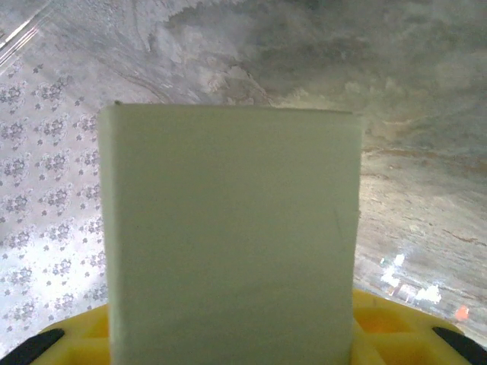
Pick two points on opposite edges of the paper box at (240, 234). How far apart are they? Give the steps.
Real size ~ 4.5 cm
Opposite edges: (105, 234), (356, 234)
Size in the image = 356 - 105 = 251 px
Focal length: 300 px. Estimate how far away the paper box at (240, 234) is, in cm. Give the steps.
Distance = focal length * real size / size in the image = 300 * 4.5 / 251 = 5.4 cm
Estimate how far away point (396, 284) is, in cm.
24.4
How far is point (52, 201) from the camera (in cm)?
73.1
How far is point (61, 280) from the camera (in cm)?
73.5
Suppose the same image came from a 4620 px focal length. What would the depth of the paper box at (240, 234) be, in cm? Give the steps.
Distance = focal length * real size / size in the image = 4620 * 4.5 / 251 = 82.8 cm
